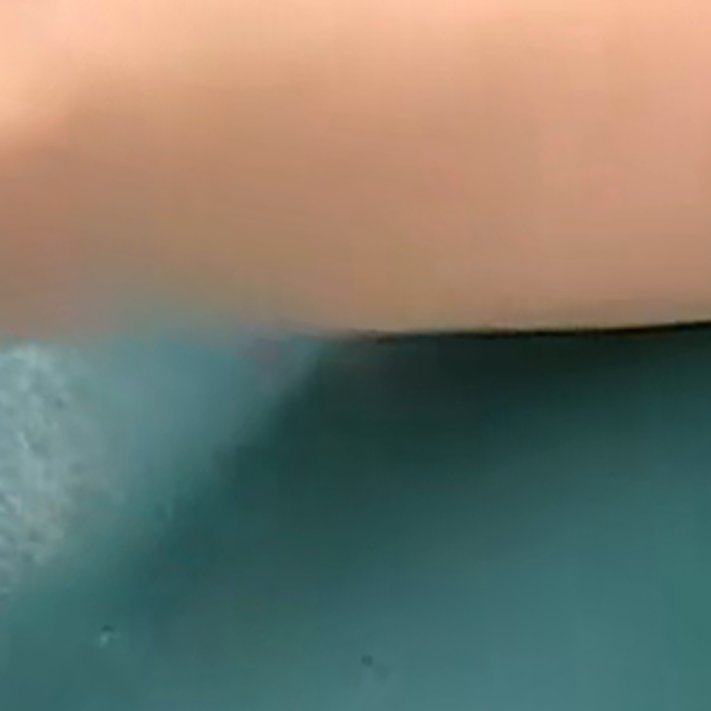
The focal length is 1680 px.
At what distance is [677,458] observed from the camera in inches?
11.77

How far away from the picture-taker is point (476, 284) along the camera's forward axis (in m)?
0.28

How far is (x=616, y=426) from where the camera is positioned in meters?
0.30

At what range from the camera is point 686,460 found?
0.30 meters

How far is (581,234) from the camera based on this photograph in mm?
287

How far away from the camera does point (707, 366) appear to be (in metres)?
0.30
